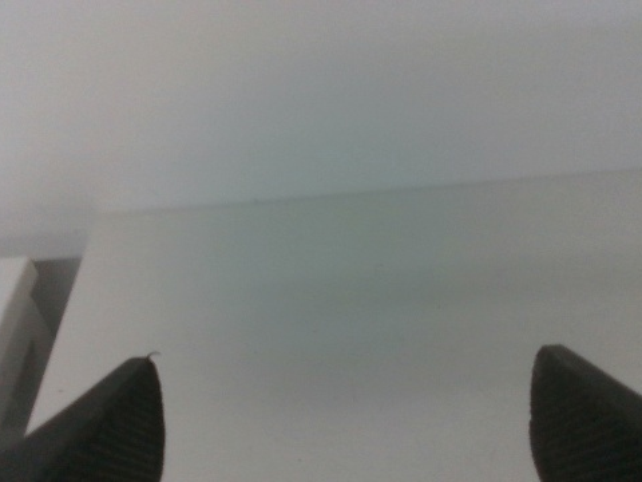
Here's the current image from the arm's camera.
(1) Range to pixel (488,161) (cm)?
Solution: I'd estimate 65.1 cm.
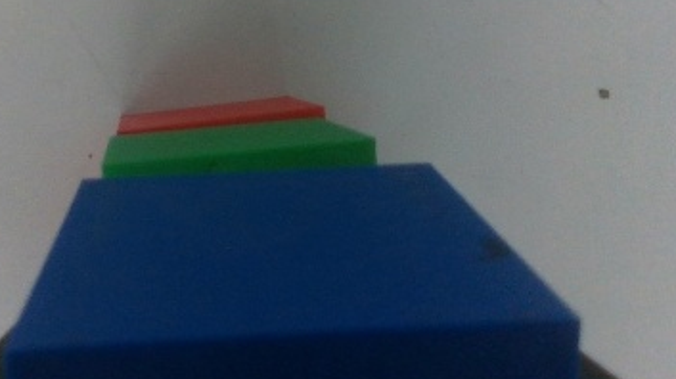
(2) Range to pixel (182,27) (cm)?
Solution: I'd estimate 23.8 cm.
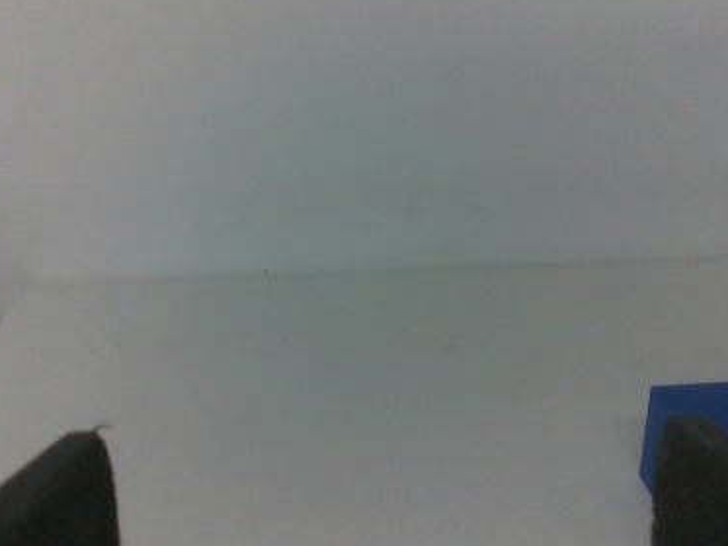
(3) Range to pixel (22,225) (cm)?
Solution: I'd estimate 63.2 cm.
